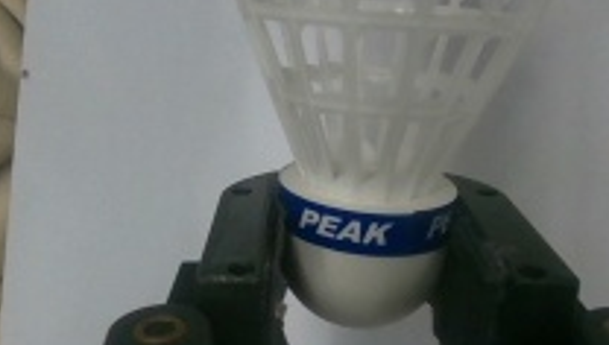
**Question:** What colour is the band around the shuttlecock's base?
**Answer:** Blue with white lettering

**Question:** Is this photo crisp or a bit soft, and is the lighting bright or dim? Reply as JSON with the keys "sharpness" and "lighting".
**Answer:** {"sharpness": "a bit soft", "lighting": "dim"}

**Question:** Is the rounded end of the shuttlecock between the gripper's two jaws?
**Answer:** Yes, it is between them.

**Question:** What's the spatial distance between the white shuttlecock located at (393,21) and pixel (60,217)? Give it in inches. Reply in plain English.
**Answer:** A straight line from the white shuttlecock located at (393,21) to pixel (60,217) would be 5.7 in long.

**Question:** Compute the depth of the white shuttlecock located at (393,21) in camera coordinates. Give it in inches. Reply in plain English.
**Answer:** The range from the camera to the white shuttlecock located at (393,21) is 2.7 in.

**Question:** Find the distance between pixel (112,235) and the camera. Give it in inches. Reply in plain English.
**Answer:** Pixel (112,235) is at a depth of 7.3 in.

